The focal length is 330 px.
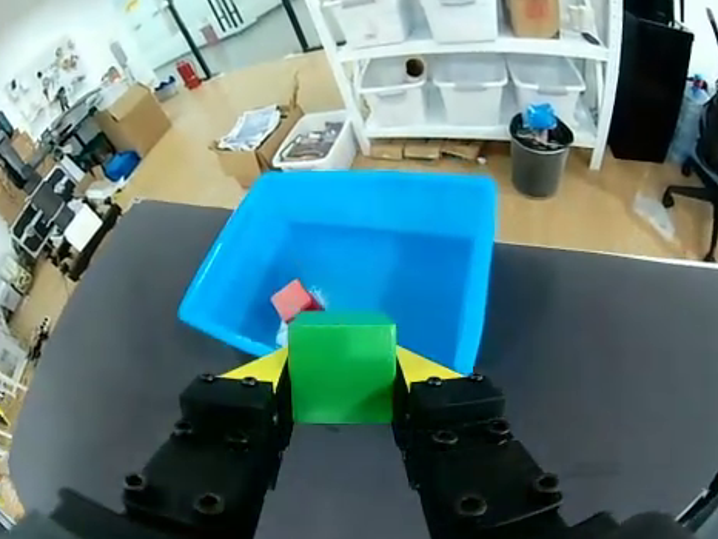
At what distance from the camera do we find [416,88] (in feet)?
3.716

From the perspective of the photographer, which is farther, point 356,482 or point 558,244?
point 558,244

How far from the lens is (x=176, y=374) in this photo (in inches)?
11.48

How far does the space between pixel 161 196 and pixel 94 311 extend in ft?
6.196

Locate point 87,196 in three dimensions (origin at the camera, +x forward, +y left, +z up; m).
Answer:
(2.232, 2.580, 0.604)

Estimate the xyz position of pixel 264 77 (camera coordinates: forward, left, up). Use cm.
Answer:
(258.8, 90.0, 178.4)

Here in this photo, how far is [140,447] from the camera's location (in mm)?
249

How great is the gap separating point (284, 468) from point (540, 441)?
189mm

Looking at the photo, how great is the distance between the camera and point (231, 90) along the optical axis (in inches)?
105.44

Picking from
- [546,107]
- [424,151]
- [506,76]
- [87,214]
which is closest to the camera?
[546,107]

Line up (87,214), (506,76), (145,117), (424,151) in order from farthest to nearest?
(145,117)
(87,214)
(424,151)
(506,76)

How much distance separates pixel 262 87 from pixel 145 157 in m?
1.304

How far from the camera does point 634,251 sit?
0.871 meters

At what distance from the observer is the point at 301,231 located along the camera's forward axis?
34.4 cm

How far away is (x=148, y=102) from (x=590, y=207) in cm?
361.4

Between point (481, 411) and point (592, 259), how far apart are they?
23.8cm

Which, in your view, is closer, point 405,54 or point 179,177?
point 405,54

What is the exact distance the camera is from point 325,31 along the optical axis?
1.021 meters

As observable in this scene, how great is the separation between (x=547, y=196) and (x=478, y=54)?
0.658 metres

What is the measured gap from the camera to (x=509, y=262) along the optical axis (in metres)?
0.259

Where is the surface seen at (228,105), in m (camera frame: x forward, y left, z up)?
(2.442, 1.155, 1.419)

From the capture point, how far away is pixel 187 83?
3.122 m

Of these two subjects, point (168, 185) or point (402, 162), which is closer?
point (402, 162)
